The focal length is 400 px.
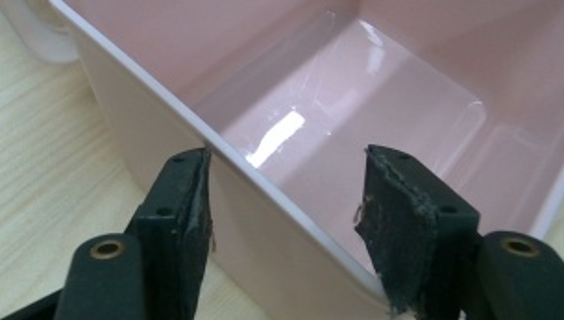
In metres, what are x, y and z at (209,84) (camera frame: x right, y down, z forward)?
(-0.045, -0.047, 0.247)

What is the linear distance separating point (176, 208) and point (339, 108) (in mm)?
206

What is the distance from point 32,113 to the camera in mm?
230

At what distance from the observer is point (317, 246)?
3.42 inches

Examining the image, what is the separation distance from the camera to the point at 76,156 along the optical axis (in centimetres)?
22.2

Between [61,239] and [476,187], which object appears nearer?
[61,239]

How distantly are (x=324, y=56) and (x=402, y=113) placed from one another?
66 mm

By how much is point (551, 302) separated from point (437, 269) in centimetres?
1.8

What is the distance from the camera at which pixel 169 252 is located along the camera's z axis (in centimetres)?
6.8

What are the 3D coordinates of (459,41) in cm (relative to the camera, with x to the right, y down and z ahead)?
(11.8, -7.9, 27.4)

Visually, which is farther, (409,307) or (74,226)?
(74,226)

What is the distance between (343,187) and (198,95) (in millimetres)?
103

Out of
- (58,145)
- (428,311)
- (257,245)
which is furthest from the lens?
(58,145)

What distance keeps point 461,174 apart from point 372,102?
71 millimetres

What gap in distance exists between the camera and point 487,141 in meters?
0.27

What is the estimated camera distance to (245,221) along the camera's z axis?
0.11m

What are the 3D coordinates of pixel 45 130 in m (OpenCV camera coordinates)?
(-0.139, -0.017, 0.226)

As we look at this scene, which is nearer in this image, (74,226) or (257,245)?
(257,245)

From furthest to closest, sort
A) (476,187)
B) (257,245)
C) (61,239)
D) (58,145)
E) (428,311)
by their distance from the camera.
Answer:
(476,187) > (58,145) > (61,239) > (257,245) > (428,311)

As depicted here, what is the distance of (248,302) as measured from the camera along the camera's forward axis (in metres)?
0.20

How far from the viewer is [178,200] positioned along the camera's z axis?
0.07 meters

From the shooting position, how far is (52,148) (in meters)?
0.22

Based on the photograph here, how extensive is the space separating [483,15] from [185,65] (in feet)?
0.61
